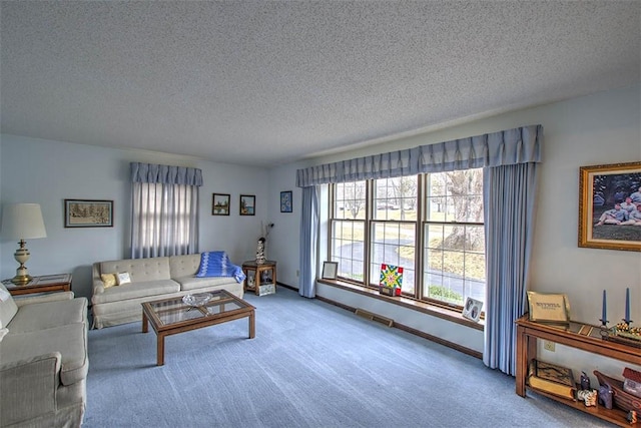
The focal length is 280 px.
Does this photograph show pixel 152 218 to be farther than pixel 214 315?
Yes

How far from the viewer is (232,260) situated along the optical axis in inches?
215

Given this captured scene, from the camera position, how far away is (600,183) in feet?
7.00

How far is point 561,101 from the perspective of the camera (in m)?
2.32

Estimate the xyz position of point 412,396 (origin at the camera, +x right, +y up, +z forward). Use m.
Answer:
(0.71, -1.41, 2.19)

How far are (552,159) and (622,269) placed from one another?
0.94 m

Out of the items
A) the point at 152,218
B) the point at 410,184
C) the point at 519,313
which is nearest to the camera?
the point at 519,313

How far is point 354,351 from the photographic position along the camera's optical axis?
2.90 m

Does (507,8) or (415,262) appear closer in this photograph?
(507,8)

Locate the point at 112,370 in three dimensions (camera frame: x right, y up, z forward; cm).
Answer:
(-183, -137, 250)

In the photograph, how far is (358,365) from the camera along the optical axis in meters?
2.63

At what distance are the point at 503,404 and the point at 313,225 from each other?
319 centimetres

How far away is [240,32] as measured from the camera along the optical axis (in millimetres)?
1469

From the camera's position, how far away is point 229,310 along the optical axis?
3.15 meters

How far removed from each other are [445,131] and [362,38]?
1.93 meters

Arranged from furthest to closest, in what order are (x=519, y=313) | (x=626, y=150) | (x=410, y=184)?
(x=410, y=184)
(x=519, y=313)
(x=626, y=150)

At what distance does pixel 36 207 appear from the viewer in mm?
3426

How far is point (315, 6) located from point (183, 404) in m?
2.65

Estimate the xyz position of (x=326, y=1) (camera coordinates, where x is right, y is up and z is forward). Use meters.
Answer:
(0.02, 0.93, 1.24)

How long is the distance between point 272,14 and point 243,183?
4444 mm

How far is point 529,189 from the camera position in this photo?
244 centimetres

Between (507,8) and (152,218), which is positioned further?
(152,218)

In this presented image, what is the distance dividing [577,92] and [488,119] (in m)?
0.67
